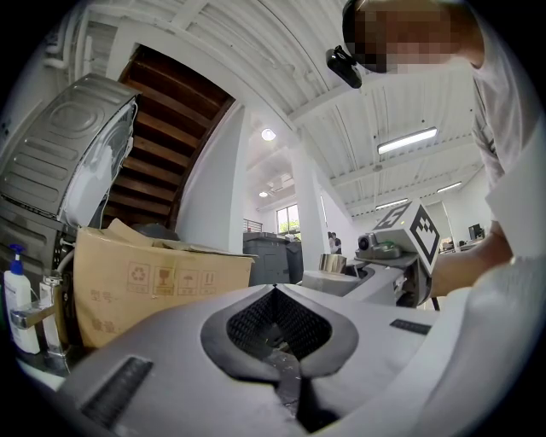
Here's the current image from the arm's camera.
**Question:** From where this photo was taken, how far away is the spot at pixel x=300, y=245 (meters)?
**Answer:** 1.583

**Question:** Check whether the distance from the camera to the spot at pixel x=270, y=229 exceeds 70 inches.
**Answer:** yes

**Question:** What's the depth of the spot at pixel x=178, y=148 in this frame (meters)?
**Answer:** 1.380

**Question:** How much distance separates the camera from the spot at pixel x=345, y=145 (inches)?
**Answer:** 80.7

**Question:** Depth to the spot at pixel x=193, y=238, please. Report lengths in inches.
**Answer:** 45.5

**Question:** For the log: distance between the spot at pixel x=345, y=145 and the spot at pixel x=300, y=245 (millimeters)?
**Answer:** 2045

